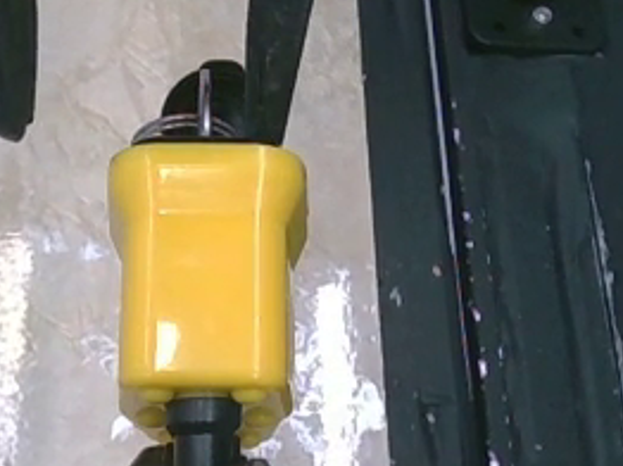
the spot at pixel (607, 410) camera distance	39.0 cm
true distance the spot at pixel (488, 210) to the spot at pixel (298, 108)	9.9 cm
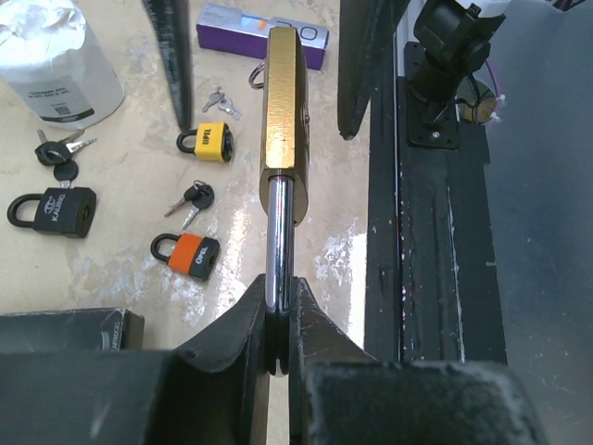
the spot at pixel (275, 55) camera distance	11.6 cm
true distance the spot at pixel (440, 260) to the spot at pixel (522, 83)	33.9 cm
